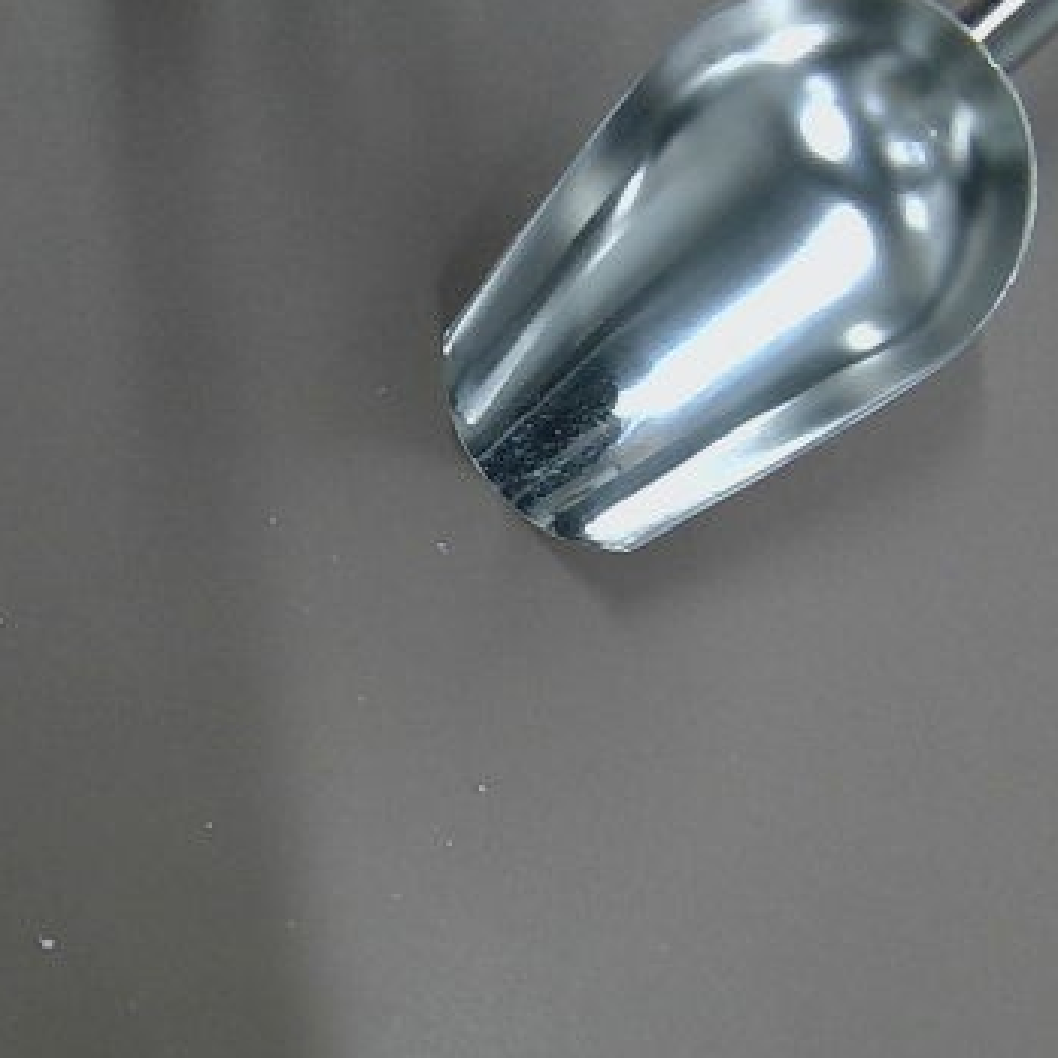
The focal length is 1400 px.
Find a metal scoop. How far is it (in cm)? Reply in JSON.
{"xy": [759, 259], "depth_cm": 33.5}
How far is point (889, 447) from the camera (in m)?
0.356
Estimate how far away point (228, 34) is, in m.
0.358
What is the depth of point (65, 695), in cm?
35.7
